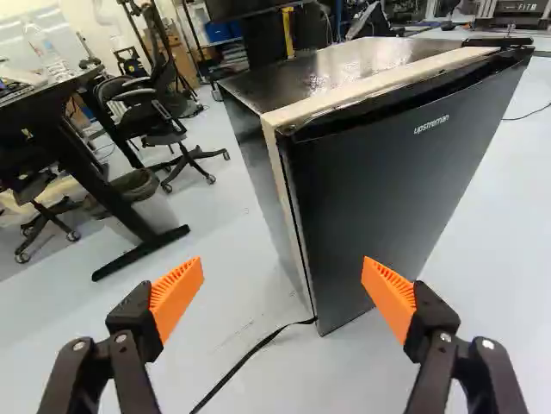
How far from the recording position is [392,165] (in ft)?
1.090

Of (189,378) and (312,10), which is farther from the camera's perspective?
(312,10)

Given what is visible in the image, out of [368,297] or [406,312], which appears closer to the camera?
[406,312]

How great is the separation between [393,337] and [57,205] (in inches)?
93.54

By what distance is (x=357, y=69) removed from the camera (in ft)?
1.183

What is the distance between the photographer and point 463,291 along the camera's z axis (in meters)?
0.777

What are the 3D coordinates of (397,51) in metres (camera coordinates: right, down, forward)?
(0.228, -0.332, 0.407)

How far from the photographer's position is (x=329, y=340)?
0.727 metres

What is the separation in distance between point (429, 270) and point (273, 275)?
2.172 ft

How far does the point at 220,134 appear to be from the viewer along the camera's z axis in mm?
2293

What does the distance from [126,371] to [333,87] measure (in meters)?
0.377

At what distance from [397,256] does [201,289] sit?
831 mm

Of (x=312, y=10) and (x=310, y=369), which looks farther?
(x=312, y=10)

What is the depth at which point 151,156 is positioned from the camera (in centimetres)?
221.1

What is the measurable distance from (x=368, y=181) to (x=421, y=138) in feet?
0.342

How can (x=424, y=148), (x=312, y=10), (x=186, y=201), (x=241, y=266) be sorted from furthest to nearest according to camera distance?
(x=312, y=10), (x=186, y=201), (x=241, y=266), (x=424, y=148)

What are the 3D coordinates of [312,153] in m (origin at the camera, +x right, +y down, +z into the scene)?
(0.036, -0.078, 0.258)

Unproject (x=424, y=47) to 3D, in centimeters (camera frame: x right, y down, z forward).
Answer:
(27.8, -33.6, 39.9)

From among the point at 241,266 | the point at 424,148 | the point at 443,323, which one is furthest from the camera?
the point at 241,266

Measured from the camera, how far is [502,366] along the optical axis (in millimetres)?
88

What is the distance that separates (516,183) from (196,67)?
4956 millimetres

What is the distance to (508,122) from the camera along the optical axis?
1.593 metres

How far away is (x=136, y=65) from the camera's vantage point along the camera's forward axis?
7.266 feet
